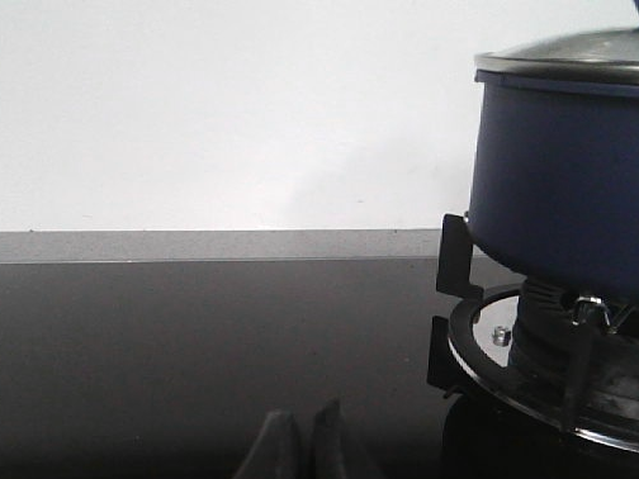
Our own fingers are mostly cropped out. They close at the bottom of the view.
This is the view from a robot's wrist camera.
(1) Calculate the end-effector-frame translation, excluding approach, that aligns the gripper with the pot at (596,190). Reply in plain English.
Solution: About 11.5 cm to the right and 1.8 cm up.
(2) Quick check: fingertips to the pot at (596,190), along the approach axis, how far? Reply in plain English.
Solution: Still 14.2 cm.
